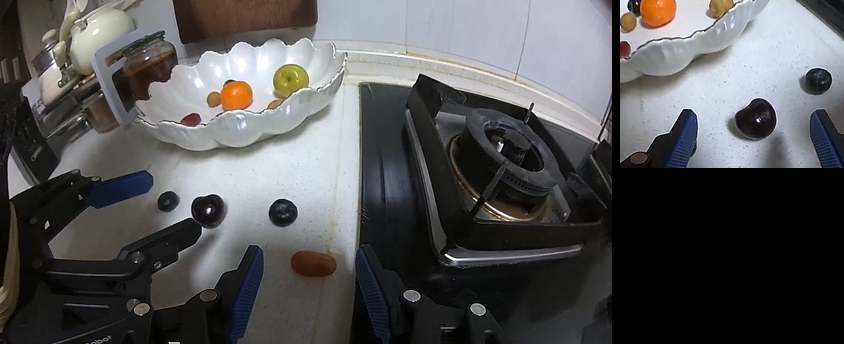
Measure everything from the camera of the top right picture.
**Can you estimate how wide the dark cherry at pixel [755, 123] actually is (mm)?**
about 28 millimeters

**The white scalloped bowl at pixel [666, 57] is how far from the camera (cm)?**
about 15.3 centimeters

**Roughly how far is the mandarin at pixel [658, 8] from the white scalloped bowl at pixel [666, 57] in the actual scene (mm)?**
about 115 millimeters

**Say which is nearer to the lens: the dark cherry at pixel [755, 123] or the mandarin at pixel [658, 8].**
the dark cherry

